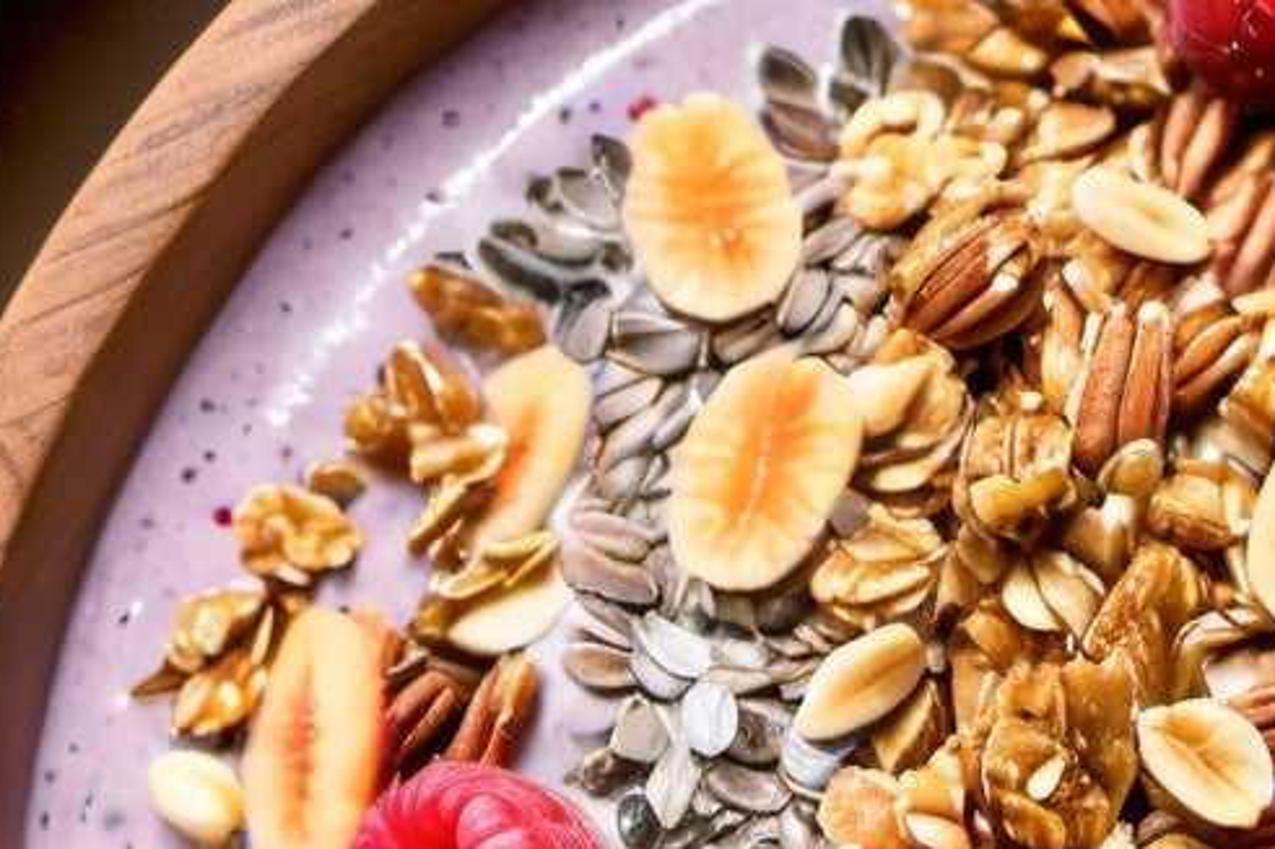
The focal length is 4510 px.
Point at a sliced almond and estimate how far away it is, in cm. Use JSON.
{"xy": [764, 468], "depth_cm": 29.3}
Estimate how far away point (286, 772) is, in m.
0.293
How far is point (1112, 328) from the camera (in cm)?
29.3
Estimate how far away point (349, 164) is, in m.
0.299
